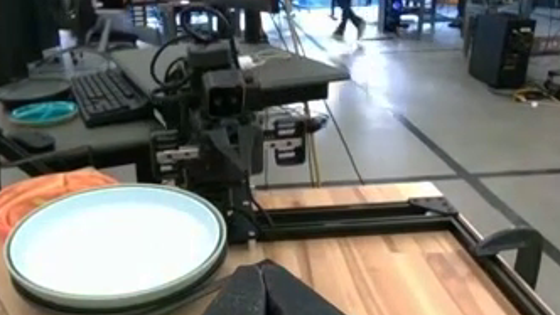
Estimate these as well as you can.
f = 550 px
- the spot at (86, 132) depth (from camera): 1.15 m
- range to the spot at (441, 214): 0.90 m
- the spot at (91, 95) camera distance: 1.31 m
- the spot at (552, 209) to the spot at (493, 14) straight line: 2.54 m
